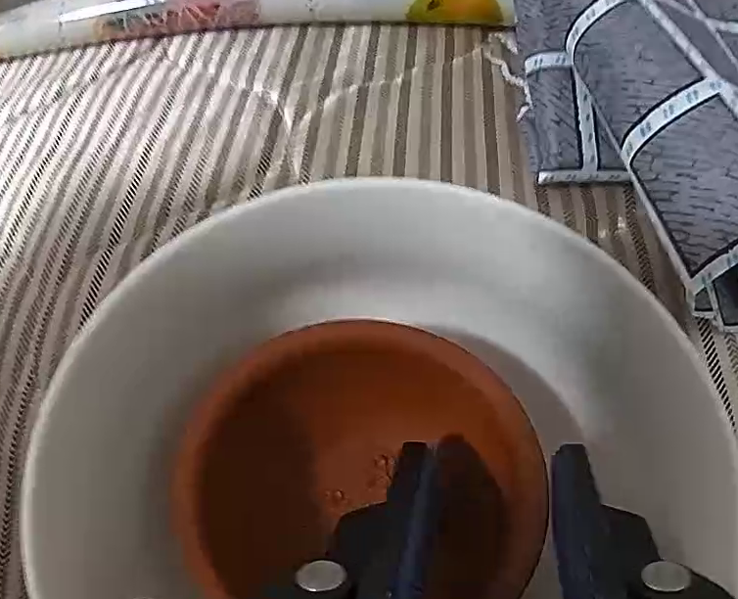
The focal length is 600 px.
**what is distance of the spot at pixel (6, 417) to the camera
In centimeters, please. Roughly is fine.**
16cm.

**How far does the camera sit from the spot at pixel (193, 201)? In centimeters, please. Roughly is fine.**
20cm.

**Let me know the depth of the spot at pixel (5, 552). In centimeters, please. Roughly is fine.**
14cm.

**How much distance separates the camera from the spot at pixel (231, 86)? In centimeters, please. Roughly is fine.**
23cm.

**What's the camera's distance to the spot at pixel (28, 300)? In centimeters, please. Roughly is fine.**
18cm.

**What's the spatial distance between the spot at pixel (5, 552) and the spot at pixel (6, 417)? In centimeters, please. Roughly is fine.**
4cm.

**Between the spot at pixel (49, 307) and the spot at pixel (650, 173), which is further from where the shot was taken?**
The spot at pixel (49, 307).

